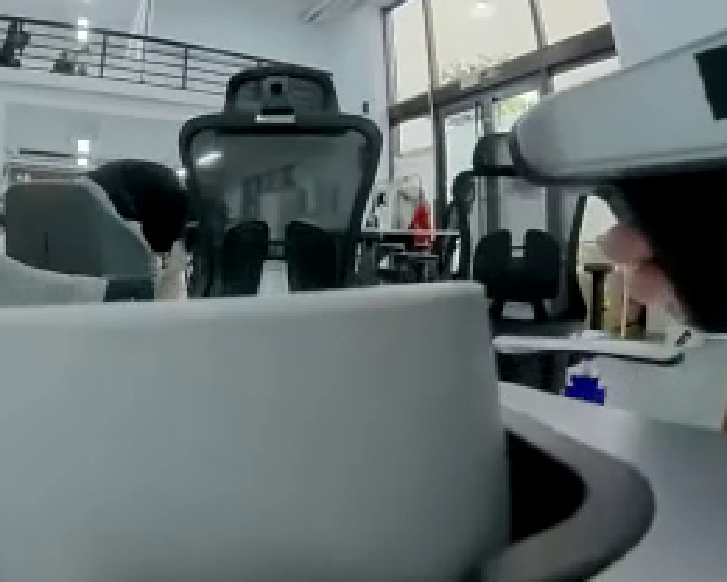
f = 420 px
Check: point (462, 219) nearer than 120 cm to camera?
no
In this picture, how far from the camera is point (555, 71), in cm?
402 cm
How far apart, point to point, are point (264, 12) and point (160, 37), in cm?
172 cm
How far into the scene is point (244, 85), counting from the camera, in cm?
95 cm
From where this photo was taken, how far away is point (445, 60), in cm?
501 cm
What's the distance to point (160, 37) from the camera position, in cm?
478 cm
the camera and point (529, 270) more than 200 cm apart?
no
